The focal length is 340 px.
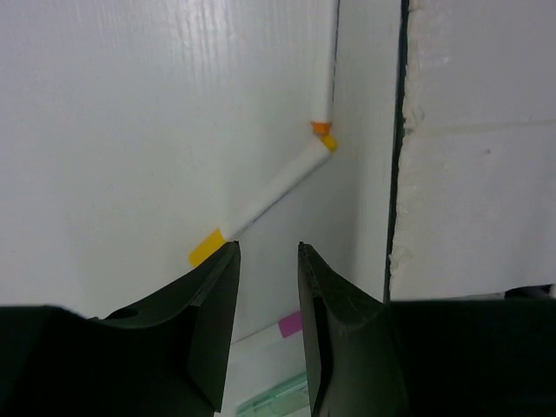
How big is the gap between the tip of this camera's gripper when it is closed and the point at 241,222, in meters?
0.081

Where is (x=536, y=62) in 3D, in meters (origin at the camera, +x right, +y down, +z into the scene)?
(0.149, -0.085, 0.196)

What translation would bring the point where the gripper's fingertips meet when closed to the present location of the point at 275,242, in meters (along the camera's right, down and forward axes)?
(0.003, 0.005, 0.085)

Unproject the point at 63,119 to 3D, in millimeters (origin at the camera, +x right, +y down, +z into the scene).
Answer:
(-127, -52, 196)

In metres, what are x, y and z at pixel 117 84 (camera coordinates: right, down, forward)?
(-0.093, -0.070, 0.192)

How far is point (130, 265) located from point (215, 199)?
7.7 centimetres

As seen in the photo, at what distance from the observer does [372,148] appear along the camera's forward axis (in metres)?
0.214

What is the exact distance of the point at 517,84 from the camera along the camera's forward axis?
200 millimetres

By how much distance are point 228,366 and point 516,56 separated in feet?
0.945

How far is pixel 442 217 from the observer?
230mm

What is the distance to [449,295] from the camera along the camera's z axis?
254 mm

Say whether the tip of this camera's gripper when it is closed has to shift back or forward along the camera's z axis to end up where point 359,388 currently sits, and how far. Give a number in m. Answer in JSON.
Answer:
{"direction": "back", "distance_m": 0.094}

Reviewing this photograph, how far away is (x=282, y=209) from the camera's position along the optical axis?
22.5 centimetres

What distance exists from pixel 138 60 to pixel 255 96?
6.8cm

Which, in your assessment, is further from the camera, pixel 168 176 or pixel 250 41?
pixel 168 176

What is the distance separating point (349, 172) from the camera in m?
0.219

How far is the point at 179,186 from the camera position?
215mm

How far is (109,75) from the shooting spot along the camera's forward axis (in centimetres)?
18.9

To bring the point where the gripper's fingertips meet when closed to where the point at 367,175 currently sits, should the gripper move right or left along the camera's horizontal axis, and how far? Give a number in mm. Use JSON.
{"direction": "right", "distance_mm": 62}

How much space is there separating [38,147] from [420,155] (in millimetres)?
233

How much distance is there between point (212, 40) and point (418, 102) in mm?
124

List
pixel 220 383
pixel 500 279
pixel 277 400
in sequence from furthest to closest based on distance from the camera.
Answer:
pixel 277 400 > pixel 500 279 > pixel 220 383

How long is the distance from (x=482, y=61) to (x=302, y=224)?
0.473 feet

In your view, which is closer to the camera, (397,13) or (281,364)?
(397,13)

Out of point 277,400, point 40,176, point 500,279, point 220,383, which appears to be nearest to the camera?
point 220,383

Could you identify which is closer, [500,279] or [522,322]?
[522,322]

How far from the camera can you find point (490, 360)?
0.030 metres
